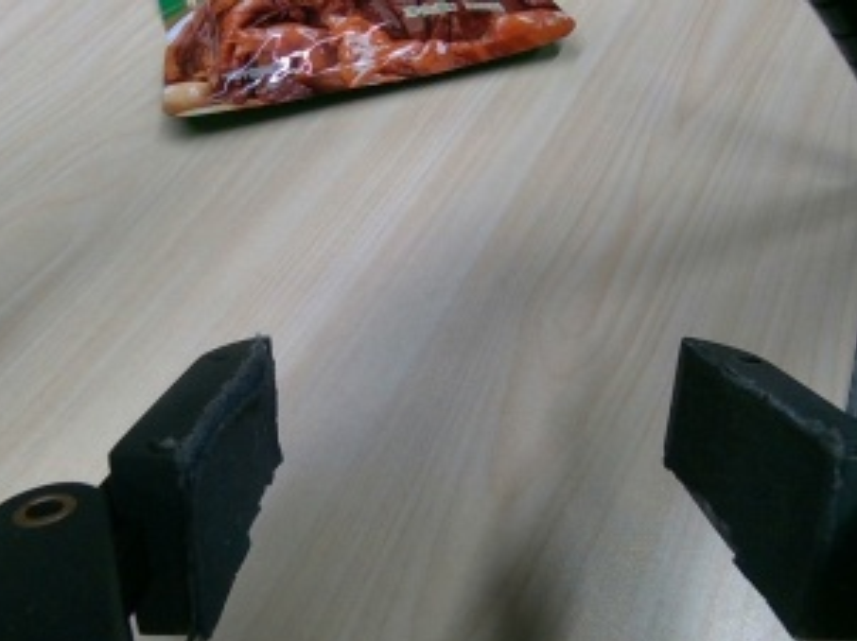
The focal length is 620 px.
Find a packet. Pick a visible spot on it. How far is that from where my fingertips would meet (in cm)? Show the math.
Where the fingertips would meet: at (472, 381), depth: about 11.4 cm
Packet: at (259, 52), depth: about 23.7 cm
Forward = object depth - fingertip depth = 23.7 - 11.4 = 12.3 cm
Right of the fingertips: about -7.2 cm
Down from the fingertips: about -11.9 cm
Distance = sqrt(forward^2 + right^2 + down^2) = sqrt(12.3^2 + (-7.2)^2 + (-11.9)^2) = 18.6 cm
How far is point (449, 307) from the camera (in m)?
0.18
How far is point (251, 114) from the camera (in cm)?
23.3
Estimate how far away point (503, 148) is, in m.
0.21
